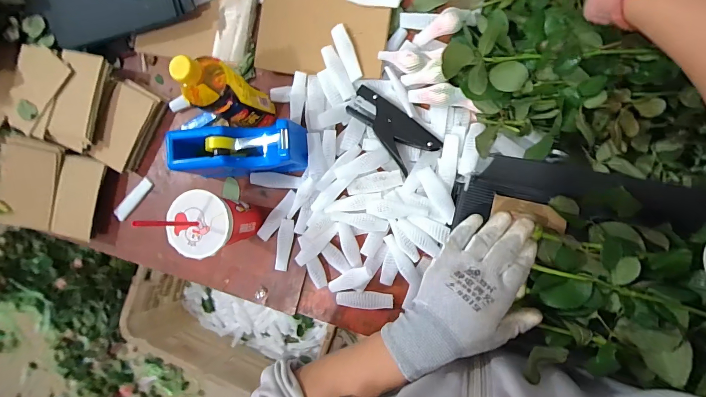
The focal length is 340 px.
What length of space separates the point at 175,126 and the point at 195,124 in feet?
0.14

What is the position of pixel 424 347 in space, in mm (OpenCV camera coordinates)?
(66, 139, 320)

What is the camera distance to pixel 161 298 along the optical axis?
1338 millimetres

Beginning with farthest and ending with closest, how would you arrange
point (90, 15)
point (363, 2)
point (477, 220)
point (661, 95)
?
point (90, 15) > point (363, 2) > point (661, 95) > point (477, 220)

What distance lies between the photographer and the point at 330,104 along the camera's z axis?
0.55 metres

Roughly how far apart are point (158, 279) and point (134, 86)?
913 mm

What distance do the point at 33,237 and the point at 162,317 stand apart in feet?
3.58

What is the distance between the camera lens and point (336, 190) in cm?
53.2

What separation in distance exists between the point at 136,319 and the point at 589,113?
1456 millimetres

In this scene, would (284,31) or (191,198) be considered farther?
(284,31)

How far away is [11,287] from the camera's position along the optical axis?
5.899 feet

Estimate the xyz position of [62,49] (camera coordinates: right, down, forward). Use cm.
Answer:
(-51.3, -26.3, 60.9)

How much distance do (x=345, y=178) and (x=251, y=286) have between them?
250 mm

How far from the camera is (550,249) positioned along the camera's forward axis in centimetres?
38.3

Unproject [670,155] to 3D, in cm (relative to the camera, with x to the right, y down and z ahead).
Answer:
(40.9, -5.5, 44.2)

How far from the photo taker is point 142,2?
59.6cm

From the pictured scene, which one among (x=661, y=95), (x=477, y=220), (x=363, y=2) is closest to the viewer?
(x=477, y=220)

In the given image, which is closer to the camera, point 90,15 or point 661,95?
point 661,95

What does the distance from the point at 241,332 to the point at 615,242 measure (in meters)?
1.30

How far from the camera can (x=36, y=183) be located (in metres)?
0.60

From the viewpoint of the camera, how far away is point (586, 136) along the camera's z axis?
41.4 centimetres

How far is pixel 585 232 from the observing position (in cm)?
38.3
